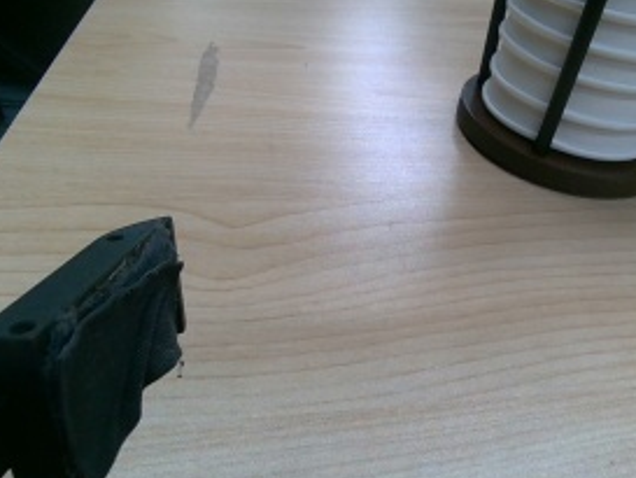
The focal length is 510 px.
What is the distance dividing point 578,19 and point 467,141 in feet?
0.245

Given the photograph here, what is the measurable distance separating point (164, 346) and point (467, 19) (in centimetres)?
36.5

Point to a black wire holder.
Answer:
(574, 166)

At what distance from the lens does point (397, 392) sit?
5.41 inches

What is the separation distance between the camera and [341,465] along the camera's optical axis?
0.123 metres

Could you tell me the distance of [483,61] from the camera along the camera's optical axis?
0.249 metres

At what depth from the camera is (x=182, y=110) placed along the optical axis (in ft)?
0.790

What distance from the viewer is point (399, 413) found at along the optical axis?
133 millimetres

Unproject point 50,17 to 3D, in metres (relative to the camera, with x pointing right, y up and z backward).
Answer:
(-0.618, 0.515, -1.222)

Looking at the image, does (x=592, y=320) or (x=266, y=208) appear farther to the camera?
(x=266, y=208)

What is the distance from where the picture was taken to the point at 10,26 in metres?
1.203

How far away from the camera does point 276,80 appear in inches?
10.69

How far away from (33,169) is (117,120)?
4.3 cm

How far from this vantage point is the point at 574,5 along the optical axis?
175mm

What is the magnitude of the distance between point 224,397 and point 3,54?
134.5cm

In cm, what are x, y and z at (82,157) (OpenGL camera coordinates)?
(-9.2, 3.2, -20.8)

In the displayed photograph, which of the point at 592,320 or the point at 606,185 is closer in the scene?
the point at 592,320

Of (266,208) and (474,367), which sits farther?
(266,208)
